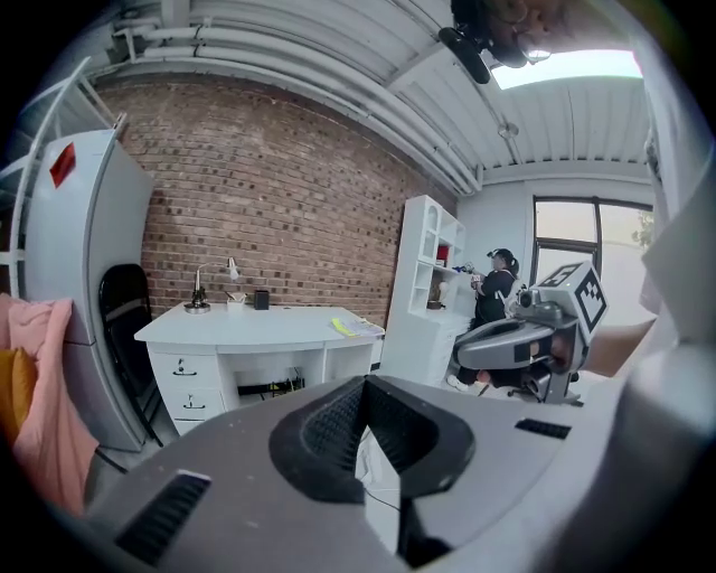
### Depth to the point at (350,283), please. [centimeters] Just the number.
151.0

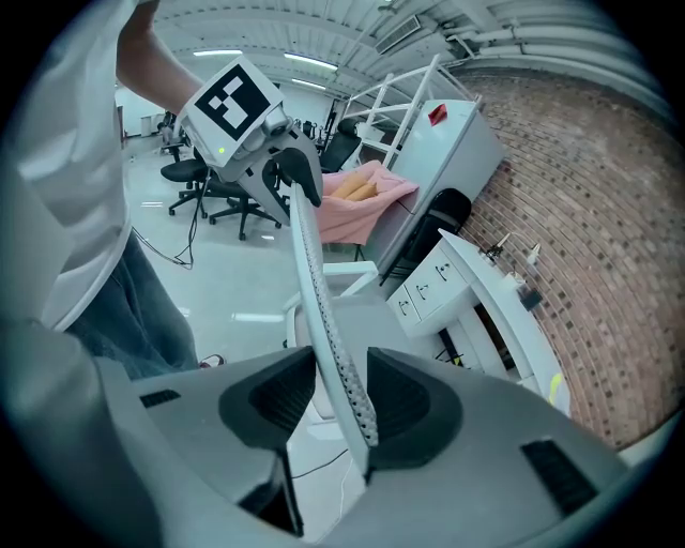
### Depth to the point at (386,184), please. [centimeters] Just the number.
109.3

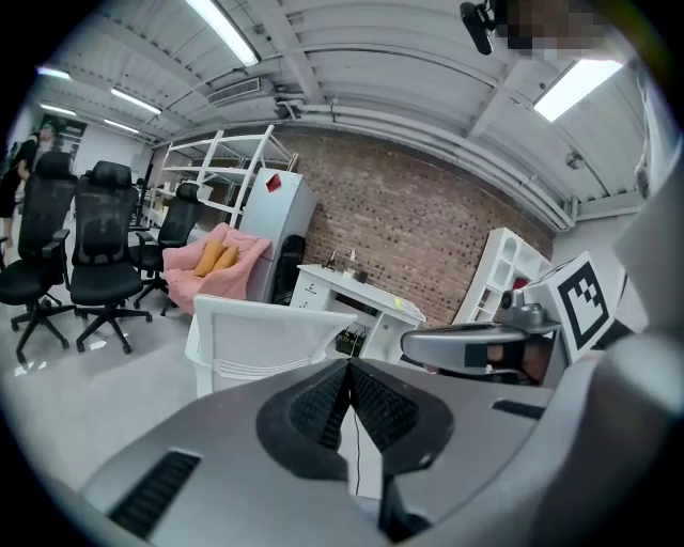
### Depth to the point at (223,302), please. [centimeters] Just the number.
29.4

